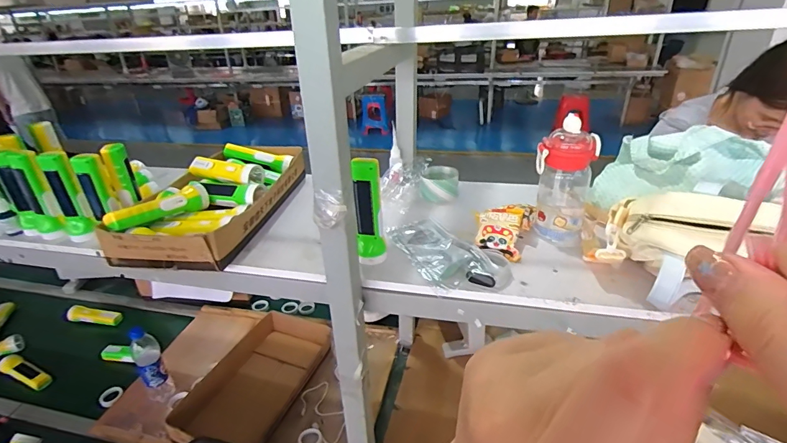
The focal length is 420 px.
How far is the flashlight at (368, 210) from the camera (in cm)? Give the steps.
Opposite edges: (364, 158), (373, 264)
Actual size: about 16.8 cm
Size in the image = sqrt((373 - 364)^2 + (264 - 158)^2) = 106 px
Distance = focal length * actual size / size in the image = 420 * 16.8 / 106 = 66.6 cm
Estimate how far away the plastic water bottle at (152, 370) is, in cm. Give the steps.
Opposite edges: (138, 327), (167, 404)
Actual size: about 21.9 cm
Size in the image = sqrt((167 - 138)^2 + (404 - 327)^2) = 82 px
Distance = focal length * actual size / size in the image = 420 * 21.9 / 82 = 112.2 cm
